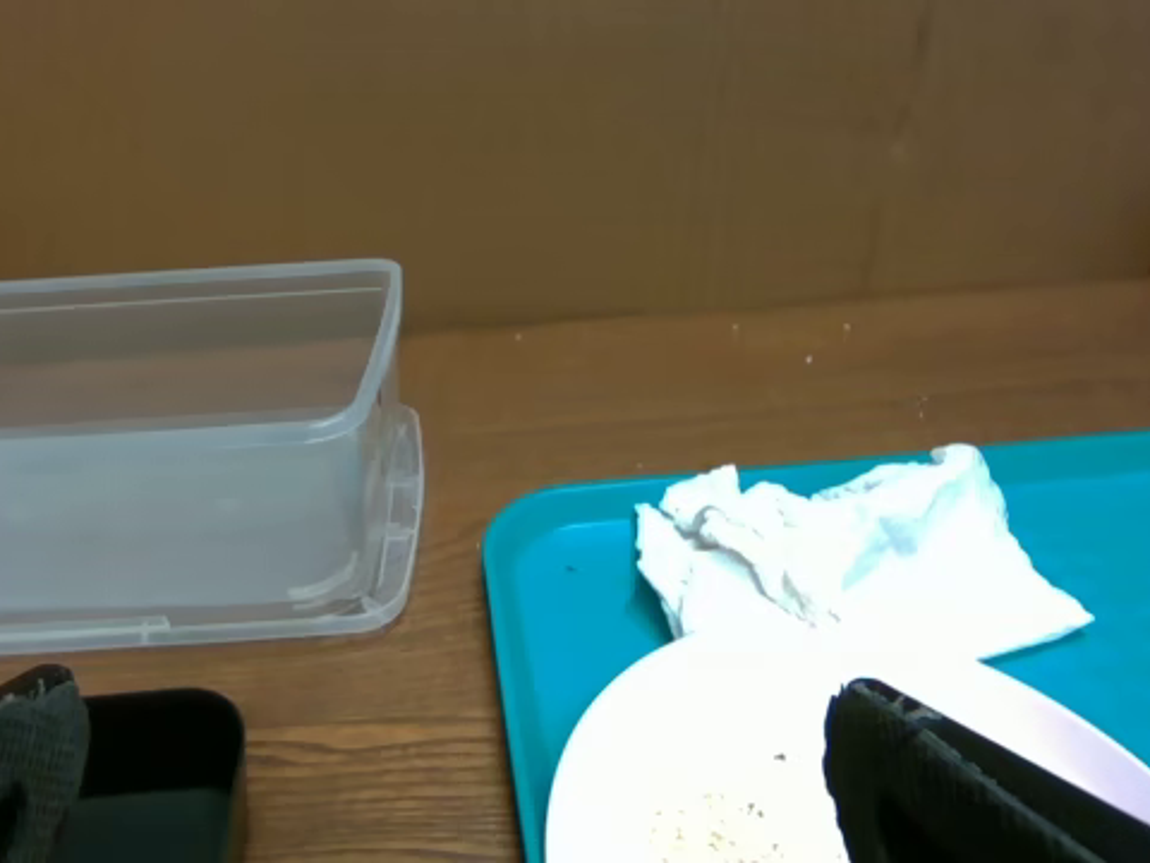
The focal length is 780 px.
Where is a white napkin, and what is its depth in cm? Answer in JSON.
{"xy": [880, 562], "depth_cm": 31.8}
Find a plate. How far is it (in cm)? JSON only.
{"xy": [700, 734], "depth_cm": 26.2}
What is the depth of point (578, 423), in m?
0.477
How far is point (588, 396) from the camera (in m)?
0.507
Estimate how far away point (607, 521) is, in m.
0.385
